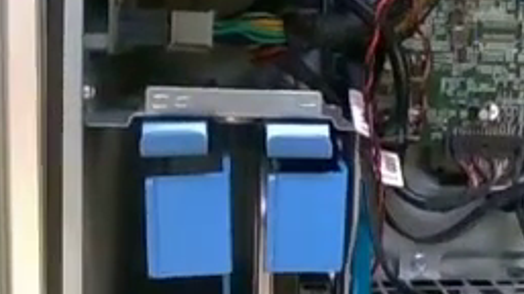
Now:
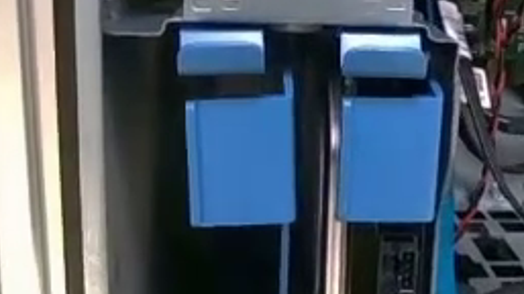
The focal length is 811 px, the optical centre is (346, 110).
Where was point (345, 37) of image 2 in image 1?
[269, 127]
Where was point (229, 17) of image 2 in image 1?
[180, 112]
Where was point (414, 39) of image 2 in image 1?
[324, 128]
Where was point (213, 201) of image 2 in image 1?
[166, 256]
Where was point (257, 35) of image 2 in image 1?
[202, 126]
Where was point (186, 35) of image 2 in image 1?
[147, 126]
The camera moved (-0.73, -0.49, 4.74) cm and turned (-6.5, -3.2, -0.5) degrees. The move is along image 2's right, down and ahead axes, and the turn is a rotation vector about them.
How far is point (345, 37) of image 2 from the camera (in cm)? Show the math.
In image 1: (269, 127)
Lens distortion: small
Without the rotation = (269, 127) rotated by (6.5, 3.2, 0.5) degrees = (315, 34)
Parallax in x = 315 - 345 = -30 px
Pixels from centre = 315 - 346 = -31 px
Depth = (focal length * move right - pixels from centre * move ahead) / parallax = (811 * (-0.73) - (-31) * 4.74) / (-30) = (-592.03 - (-146.94)) / (-30) = -445.09 / (-30) = 14.8 cm
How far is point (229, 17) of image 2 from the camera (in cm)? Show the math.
In image 1: (180, 112)
Lens distortion: small
Without the rotation = (180, 112) rotated by (6.5, 3.2, 0.5) degrees = (226, 19)
Parallax in x = 226 - 229 = -3 px, too small to triangulate
Depth ≈ 15.4 cm
